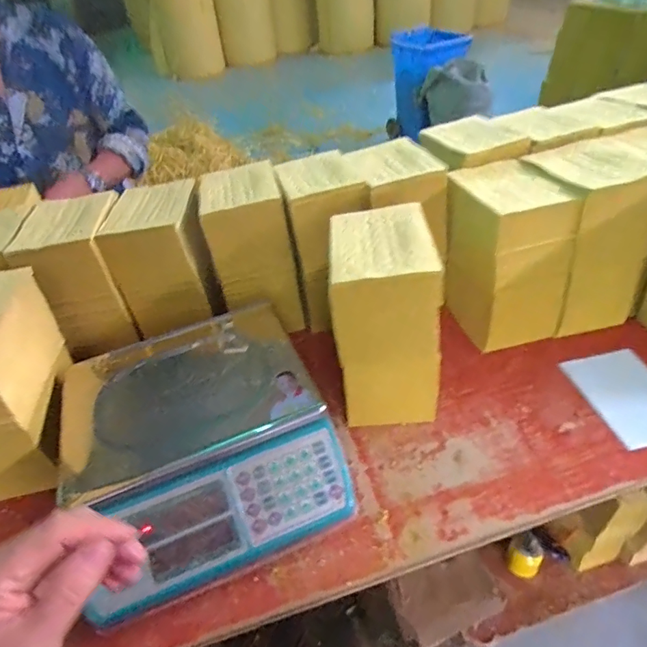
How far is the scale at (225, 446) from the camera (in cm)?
52.6
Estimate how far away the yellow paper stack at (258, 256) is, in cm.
74.5
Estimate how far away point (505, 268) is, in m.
0.611
